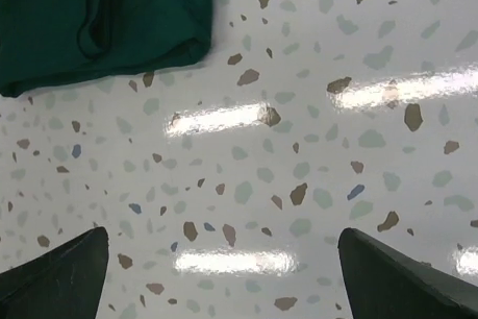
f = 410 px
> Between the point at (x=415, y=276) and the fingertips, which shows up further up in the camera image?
the fingertips
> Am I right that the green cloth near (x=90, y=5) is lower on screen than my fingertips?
no
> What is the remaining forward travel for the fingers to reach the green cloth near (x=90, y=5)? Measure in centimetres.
about 28.9 centimetres
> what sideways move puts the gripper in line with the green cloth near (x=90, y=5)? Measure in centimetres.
left by 12.6 centimetres
